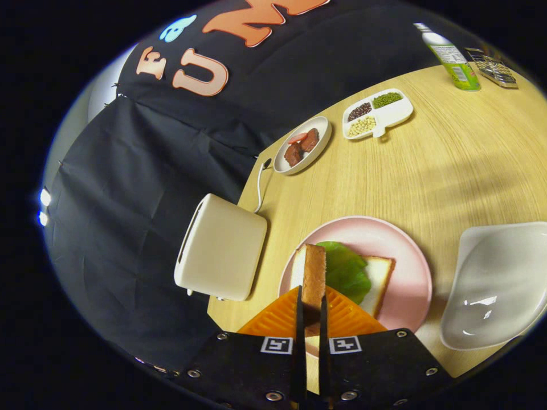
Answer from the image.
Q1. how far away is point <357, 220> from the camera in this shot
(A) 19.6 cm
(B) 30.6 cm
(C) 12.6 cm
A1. (A)

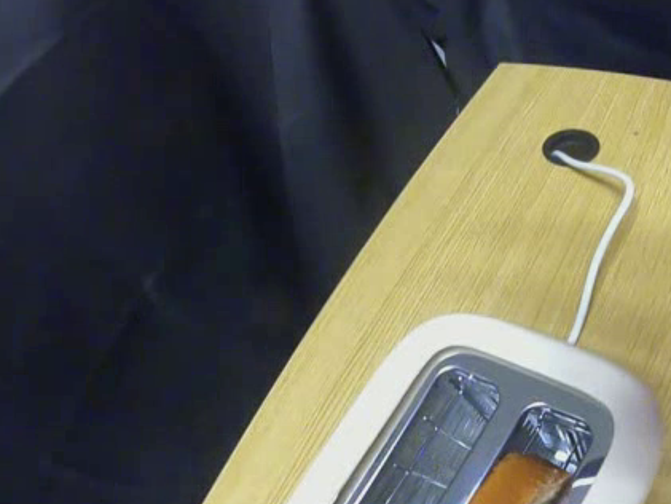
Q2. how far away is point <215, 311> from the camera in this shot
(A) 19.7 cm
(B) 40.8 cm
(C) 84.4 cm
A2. (C)

